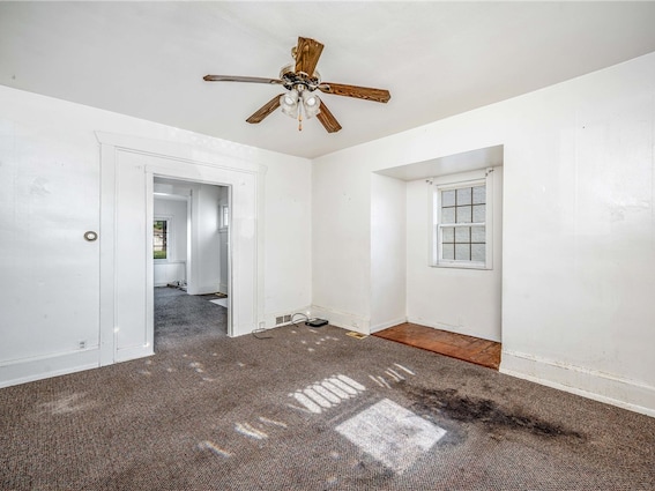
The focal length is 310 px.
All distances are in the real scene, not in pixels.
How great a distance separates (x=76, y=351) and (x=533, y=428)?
4.01m

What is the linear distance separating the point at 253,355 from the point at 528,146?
3.53 m

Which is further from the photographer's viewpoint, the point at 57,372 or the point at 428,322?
the point at 428,322

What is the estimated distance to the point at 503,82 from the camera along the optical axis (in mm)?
2615

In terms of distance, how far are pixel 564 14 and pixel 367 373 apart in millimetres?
3079

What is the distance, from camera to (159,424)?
226 centimetres

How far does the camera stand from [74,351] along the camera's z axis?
3178 mm

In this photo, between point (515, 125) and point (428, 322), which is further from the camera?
point (428, 322)

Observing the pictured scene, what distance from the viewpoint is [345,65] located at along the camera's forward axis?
239cm

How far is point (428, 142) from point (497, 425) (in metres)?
2.84

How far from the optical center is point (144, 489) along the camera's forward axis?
1.66 metres

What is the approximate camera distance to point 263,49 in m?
2.23

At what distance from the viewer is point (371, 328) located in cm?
428

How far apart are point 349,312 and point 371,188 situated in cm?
179

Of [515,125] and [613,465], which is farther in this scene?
[515,125]

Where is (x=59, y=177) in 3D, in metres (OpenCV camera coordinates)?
(-2.55, -0.65, 3.13)

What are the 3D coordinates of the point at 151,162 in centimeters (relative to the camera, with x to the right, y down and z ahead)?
(-198, -94, 366)

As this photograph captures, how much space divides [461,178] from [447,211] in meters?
0.52

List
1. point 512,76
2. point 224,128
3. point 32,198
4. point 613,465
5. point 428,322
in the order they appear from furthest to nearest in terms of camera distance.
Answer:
point 428,322
point 224,128
point 32,198
point 512,76
point 613,465

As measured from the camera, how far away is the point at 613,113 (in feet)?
7.79

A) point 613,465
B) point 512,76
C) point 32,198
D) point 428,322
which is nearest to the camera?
point 613,465

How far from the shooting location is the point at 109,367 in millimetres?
3268

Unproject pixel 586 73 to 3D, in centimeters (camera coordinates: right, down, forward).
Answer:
(212, -141, 246)
